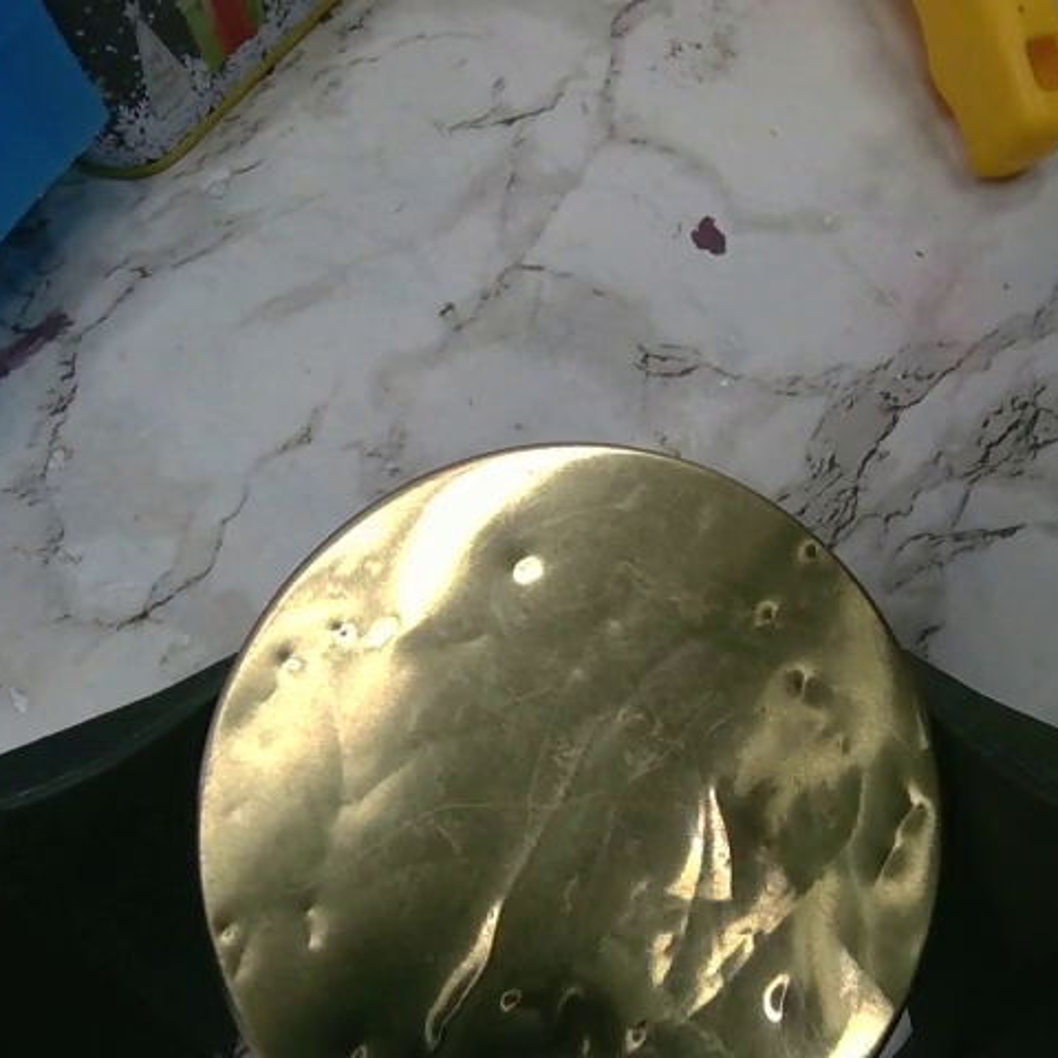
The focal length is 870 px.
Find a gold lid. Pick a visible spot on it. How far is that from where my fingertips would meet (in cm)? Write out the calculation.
Where the fingertips would meet: pixel (578, 649), depth ≈ 14.9 cm
Gold lid: pixel (567, 759), depth ≈ 9.1 cm
Ahead = object depth - fingertip depth = 9.1 - 14.9 = -5.8 cm
Right of the fingertips ≈ 0.1 cm
Down from the fingertips ≈ 0.4 cm
Distance = sqrt(ahead^2 + right^2 + down^2) = sqrt((-5.8)^2 + 0.1^2 + 0.4^2) = 5.8 cm
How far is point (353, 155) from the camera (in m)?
0.188
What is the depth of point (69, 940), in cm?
8.0
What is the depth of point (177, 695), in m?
0.109
